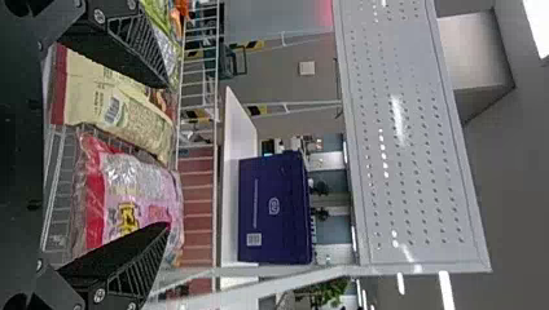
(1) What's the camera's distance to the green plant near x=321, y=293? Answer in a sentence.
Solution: The green plant near x=321, y=293 sits about 7871 mm away.
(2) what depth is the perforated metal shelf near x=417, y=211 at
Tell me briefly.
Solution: 456 mm or so.
